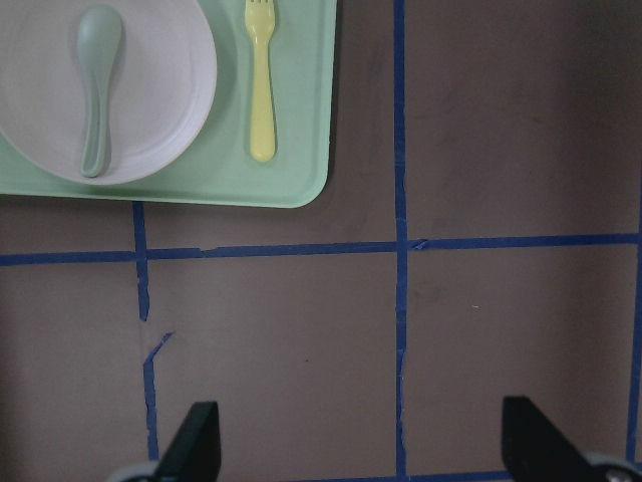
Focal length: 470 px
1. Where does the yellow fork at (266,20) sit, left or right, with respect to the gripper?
left
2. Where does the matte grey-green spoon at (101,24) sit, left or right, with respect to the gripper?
left
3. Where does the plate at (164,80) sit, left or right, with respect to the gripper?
left
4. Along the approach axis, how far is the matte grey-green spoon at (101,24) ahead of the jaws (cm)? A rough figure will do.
around 26 centimeters
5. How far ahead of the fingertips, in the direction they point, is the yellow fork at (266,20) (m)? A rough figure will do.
around 0.27 meters
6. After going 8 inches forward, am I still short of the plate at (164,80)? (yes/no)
yes
